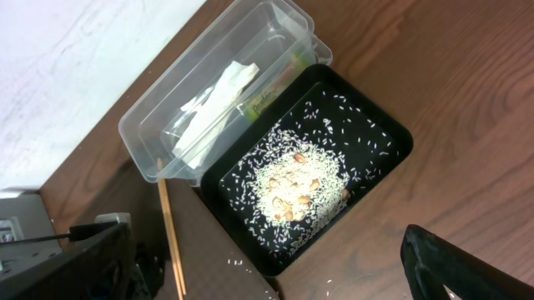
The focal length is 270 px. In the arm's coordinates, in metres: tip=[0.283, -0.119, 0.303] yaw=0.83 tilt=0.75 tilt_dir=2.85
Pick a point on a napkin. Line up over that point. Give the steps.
Napkin: at (212, 95)
Going straight down, the gripper lands at: (347, 222)
Offset right in the image ≈ -0.212 m
Offset up in the image ≈ 0.211 m
Image right, in the arm's axes = (cos(yaw), sin(yaw)) = (cos(0.83), sin(0.83)) = (0.675, 0.738)
Image up, in the arm's axes = (-sin(yaw), cos(yaw)) = (-0.738, 0.675)
Move = offset right × image right + offset up × image up = -0.212 × (0.675, 0.738) + 0.211 × (-0.738, 0.675) = (-0.299, -0.014) m
New position = tip + move = (0.283, -0.119) + (-0.299, -0.014) = (-0.016, -0.133) m
Length of the move = √((-0.299)² + (-0.014)²) = 0.299 m
Already lined up (within 0.02 m)? 0.299 ≥ 0.02, so no
